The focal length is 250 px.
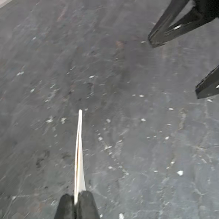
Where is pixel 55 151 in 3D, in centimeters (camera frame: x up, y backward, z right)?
(-6.2, -40.9, -9.0)

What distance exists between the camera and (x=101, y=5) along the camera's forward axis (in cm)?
65.1

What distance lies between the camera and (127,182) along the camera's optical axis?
0.398 m

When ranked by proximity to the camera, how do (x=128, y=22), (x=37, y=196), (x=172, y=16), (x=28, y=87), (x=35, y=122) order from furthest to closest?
(x=128, y=22) → (x=28, y=87) → (x=35, y=122) → (x=37, y=196) → (x=172, y=16)

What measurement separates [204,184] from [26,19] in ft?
1.660

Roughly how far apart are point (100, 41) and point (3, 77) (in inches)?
9.23

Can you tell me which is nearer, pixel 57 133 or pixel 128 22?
pixel 57 133

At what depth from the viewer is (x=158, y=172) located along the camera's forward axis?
1.353ft

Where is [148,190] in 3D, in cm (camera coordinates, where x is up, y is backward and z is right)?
(-10.7, -39.6, 5.3)

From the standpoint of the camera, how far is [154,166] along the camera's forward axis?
0.417 metres

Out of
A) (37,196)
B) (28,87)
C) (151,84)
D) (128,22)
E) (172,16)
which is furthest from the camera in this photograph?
(128,22)

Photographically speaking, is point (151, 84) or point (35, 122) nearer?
point (35, 122)

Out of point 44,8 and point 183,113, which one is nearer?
point 183,113

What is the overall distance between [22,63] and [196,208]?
0.393 m

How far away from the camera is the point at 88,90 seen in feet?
1.596

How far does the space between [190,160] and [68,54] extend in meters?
0.307

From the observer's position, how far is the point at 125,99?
482 mm

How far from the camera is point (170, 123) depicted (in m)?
0.463

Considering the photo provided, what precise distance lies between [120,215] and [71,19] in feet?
1.431

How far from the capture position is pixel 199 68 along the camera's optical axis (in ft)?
1.799

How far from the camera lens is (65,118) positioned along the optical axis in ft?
1.463

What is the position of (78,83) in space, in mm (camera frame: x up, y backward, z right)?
(51, -493, -64)

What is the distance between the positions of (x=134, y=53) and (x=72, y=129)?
0.227 m
